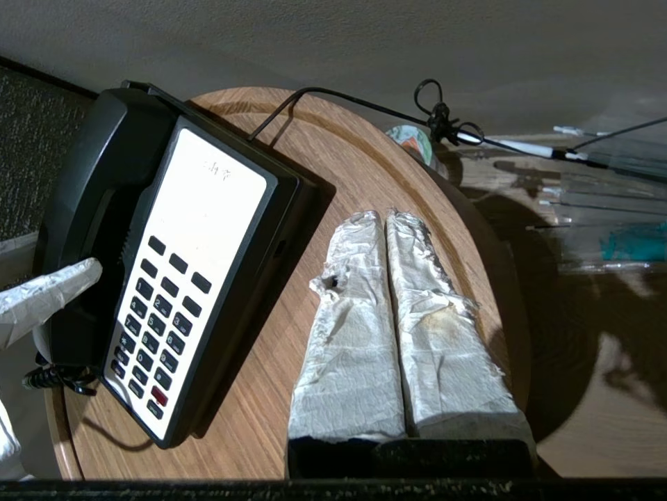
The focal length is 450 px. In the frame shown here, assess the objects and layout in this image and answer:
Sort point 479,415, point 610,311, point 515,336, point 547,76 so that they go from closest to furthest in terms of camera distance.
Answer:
point 479,415 → point 515,336 → point 547,76 → point 610,311

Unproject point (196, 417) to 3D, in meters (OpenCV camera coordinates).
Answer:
(-0.094, 0.114, 0.306)

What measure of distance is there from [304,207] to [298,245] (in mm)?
30

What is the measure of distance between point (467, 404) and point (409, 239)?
44 mm

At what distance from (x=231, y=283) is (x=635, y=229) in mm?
568

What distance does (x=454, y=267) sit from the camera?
24.9cm

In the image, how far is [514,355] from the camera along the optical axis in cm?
23.4

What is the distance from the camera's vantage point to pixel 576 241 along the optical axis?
694 mm

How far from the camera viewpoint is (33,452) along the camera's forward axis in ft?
1.848

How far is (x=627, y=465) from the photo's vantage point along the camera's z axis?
70.8 cm

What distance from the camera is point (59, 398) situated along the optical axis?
40.9 centimetres

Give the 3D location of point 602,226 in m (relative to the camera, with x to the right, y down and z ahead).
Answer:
(0.374, -0.033, 0.614)

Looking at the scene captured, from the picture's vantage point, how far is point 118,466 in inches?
14.74

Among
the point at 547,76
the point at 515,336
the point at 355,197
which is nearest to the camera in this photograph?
the point at 515,336

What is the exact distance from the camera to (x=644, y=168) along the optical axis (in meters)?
0.531

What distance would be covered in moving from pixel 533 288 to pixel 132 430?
0.648 meters

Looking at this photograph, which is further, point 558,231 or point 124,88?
point 558,231

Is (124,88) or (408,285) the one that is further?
(124,88)

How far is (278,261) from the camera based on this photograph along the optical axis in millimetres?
285

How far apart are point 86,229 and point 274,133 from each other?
0.134m

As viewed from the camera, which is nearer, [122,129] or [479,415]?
[479,415]

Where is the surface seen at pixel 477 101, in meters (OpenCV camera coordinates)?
(0.176, -0.183, 0.546)

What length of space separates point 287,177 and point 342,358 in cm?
18.0
